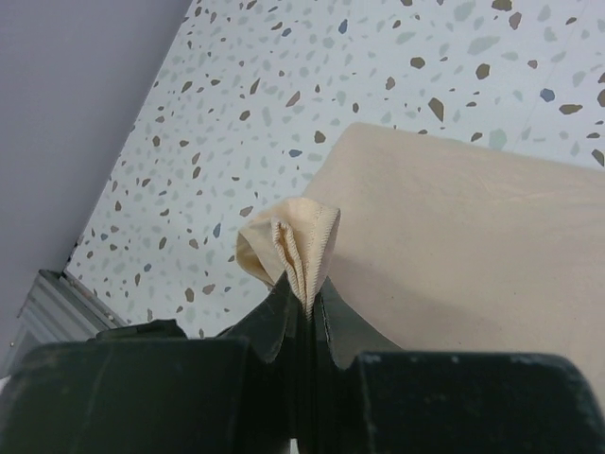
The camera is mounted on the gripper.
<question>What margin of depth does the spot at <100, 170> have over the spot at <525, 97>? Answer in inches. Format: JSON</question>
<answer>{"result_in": 10.6}</answer>
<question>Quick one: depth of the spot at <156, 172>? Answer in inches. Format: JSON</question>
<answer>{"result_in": 23.5}</answer>
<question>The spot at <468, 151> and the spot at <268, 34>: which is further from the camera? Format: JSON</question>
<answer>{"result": "spot at <268, 34>"}</answer>
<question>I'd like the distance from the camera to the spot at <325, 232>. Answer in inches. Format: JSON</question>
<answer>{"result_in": 4.7}</answer>
